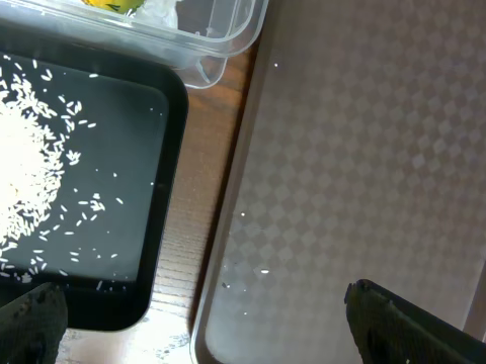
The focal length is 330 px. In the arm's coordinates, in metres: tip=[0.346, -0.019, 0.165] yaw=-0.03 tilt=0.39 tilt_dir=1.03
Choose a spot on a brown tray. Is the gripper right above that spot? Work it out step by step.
Brown tray: pixel (363, 181)
Spot straight below the gripper: (160, 200)
Offset right in the image ≈ 0.181 m
Offset up in the image ≈ 0.013 m
Image right, in the arm's axes = (cos(yaw), sin(yaw)) = (cos(-0.03), sin(-0.03)) = (1.000, -0.030)
Image up, in the arm's axes = (-sin(yaw), cos(yaw)) = (0.030, 1.000)
Move = offset right * image right + offset up * image up = 0.181 * (1.000, -0.030) + 0.013 * (0.030, 1.000) = (0.181, 0.008) m
Goal = tip + move = (0.346, -0.019) + (0.181, 0.008) = (0.527, -0.011) m
Distance to move = sqrt(0.181^2 + 0.008^2) = 0.181 m
Lined up (within 0.02 m)? 0.181 >= 0.02, so no
